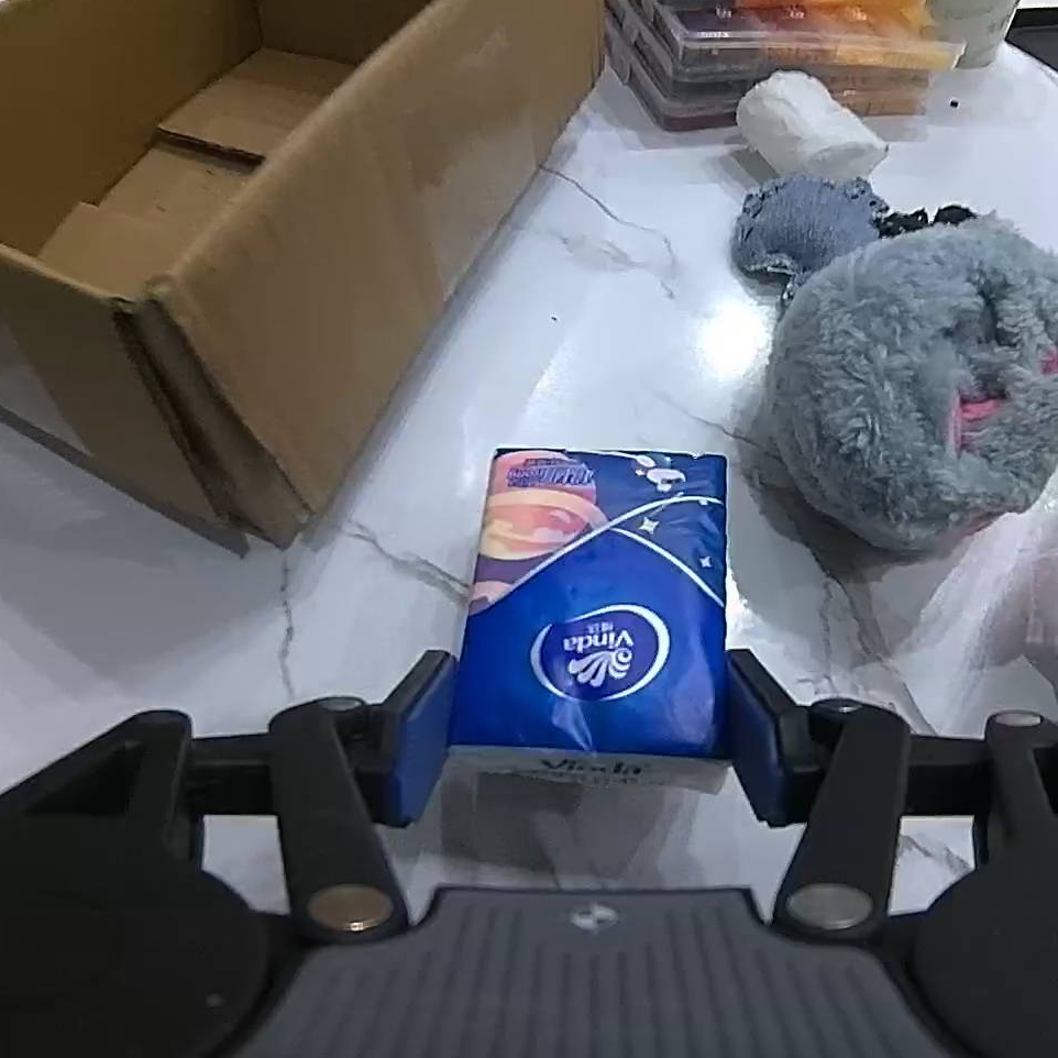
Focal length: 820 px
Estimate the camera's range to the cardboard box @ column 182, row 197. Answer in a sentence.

Looking through the camera, the cardboard box @ column 182, row 197 is about 10in away.

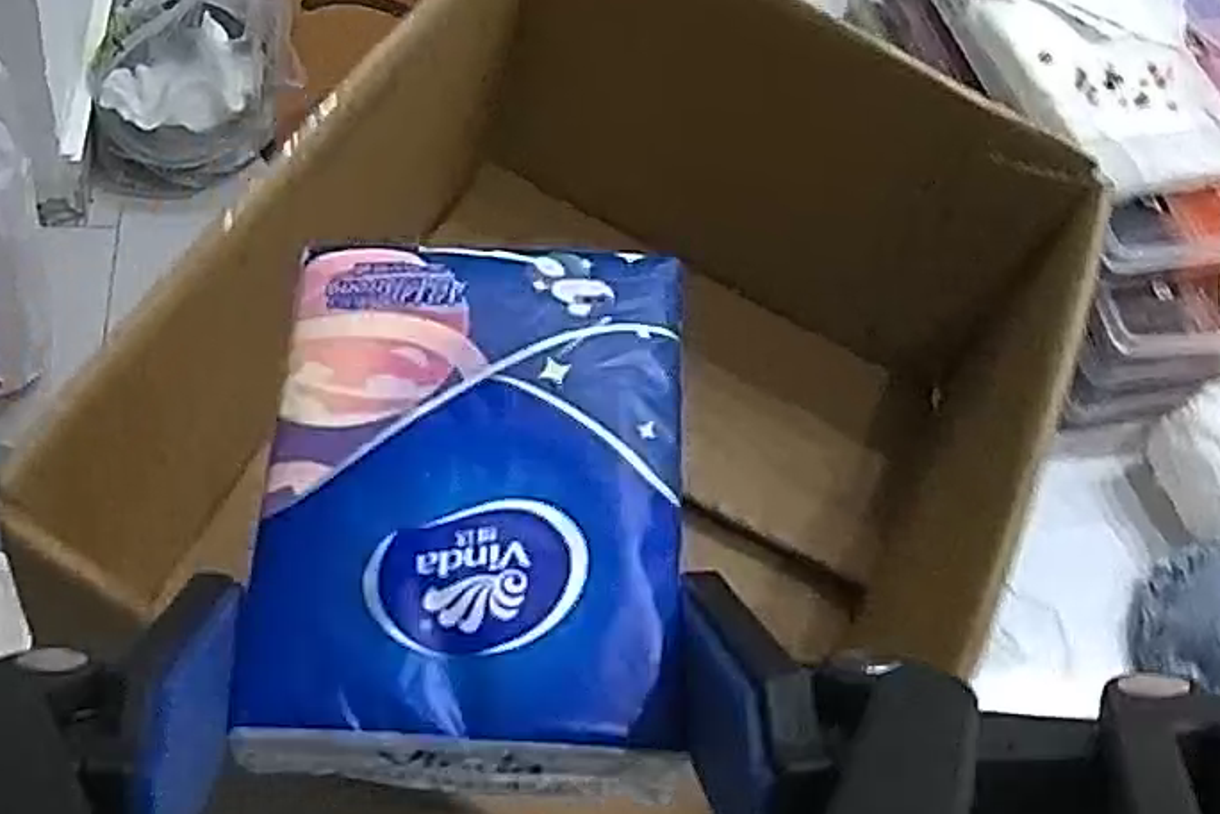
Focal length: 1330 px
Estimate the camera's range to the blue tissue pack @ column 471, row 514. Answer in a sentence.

Looking through the camera, the blue tissue pack @ column 471, row 514 is about 6in away.

